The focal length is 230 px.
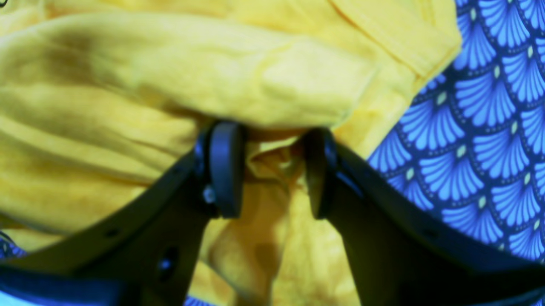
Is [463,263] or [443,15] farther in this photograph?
[443,15]

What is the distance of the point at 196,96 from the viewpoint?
93 mm

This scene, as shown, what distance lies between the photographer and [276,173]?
0.106 meters

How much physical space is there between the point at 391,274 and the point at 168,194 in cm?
6.7

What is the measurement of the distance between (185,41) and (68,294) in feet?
0.277

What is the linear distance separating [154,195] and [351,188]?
0.062 metres

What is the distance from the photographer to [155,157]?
0.334 ft

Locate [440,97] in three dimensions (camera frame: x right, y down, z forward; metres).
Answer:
(0.079, -0.026, 0.110)

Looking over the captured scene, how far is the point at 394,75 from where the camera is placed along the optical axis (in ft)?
0.322

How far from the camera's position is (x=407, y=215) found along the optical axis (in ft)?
0.200

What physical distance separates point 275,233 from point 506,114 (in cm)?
12.3

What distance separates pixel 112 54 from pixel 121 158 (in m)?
0.043

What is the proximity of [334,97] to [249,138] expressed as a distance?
1.53 inches

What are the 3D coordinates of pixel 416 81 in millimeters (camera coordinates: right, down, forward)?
(65, -32, 105)

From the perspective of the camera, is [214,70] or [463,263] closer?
[463,263]

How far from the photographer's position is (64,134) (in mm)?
100

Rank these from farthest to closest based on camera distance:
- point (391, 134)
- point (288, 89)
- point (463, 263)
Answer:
point (391, 134)
point (288, 89)
point (463, 263)

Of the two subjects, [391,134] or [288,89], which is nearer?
[288,89]

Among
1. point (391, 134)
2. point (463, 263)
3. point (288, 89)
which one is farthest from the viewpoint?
point (391, 134)

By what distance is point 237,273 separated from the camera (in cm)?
10.9

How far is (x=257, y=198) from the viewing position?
0.354 ft

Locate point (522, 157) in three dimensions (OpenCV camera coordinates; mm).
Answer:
(123, 2, 113)

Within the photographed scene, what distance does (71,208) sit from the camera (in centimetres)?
10.7
